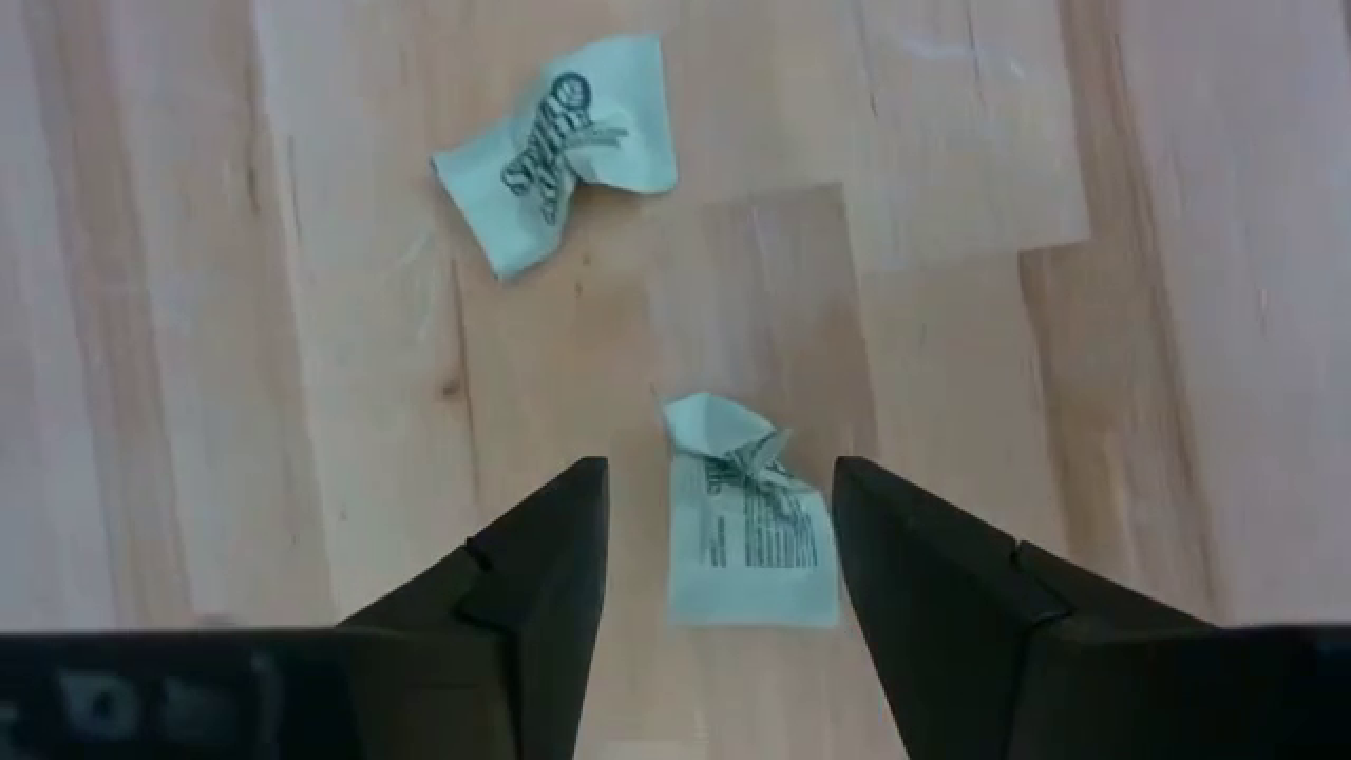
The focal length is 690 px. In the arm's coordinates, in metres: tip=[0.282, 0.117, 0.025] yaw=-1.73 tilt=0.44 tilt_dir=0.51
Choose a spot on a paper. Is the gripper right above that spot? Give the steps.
Paper: pixel (752, 537)
Spot straight below the gripper: (769, 464)
Error right in the image ≈ -0.004 m
Error up in the image ≈ -0.015 m
Image right, in the arm's axes = (cos(yaw), sin(yaw)) = (cos(-1.73), sin(-1.73)) = (-0.159, -0.987)
Image up, in the arm's axes = (-sin(yaw), cos(yaw)) = (0.987, -0.159)
Move = error right * image right + error up * image up = -0.004 * (-0.159, -0.987) + (-0.015) * (0.987, -0.159) = (-0.014, 0.006) m
Goal = tip + move = (0.282, 0.117) + (-0.014, 0.006) = (0.268, 0.123) m
Length of the move = sqrt((-0.014)^2 + 0.006^2) = 0.015 m
Lined up (within 0.02 m)? 0.015 < 0.02, so yes
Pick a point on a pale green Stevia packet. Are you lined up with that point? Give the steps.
Pale green Stevia packet: pixel (583, 134)
Spot straight below the gripper: (769, 464)
Error right in the image ≈ -0.038 m
Error up in the image ≈ 0.069 m
Image right, in the arm's axes = (cos(yaw), sin(yaw)) = (cos(-1.73), sin(-1.73)) = (-0.159, -0.987)
Image up, in the arm's axes = (-sin(yaw), cos(yaw)) = (0.987, -0.159)
Move = error right * image right + error up * image up = -0.038 * (-0.159, -0.987) + 0.069 * (0.987, -0.159) = (0.074, 0.027) m
Goal = tip + move = (0.282, 0.117) + (0.074, 0.027) = (0.356, 0.144) m
Length of the move = sqrt(0.074^2 + 0.027^2) = 0.079 m
Lined up (within 0.02 m)? 0.079 >= 0.02, so no
